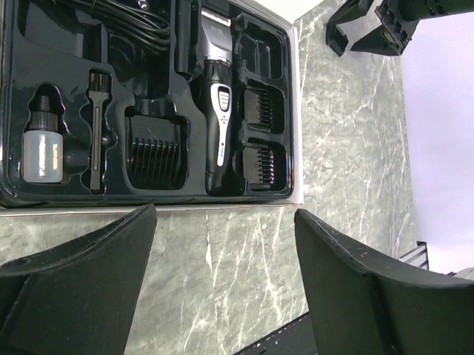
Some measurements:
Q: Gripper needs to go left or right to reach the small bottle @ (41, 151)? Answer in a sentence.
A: To center on the small bottle @ (41, 151), the arm must translate left.
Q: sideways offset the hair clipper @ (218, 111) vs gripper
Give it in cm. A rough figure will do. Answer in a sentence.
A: The lateral offset of the hair clipper @ (218, 111) from the gripper fingertips is 1 centimeter left.
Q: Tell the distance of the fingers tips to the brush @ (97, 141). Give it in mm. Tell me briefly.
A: Measured from the fingertips, the brush @ (97, 141) is 108 millimeters away.
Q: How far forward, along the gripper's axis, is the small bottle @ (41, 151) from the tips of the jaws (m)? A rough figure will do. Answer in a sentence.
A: The forward offset of the small bottle @ (41, 151) from the gripper's fingertips along the gripper's pointing direction is 0.04 meters.
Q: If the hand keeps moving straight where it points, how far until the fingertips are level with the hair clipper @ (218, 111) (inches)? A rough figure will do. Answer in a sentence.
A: Ignoring sideways offset, the hair clipper @ (218, 111) is ahead of the fingertips along the gripper's pointing direction by 5 inches.
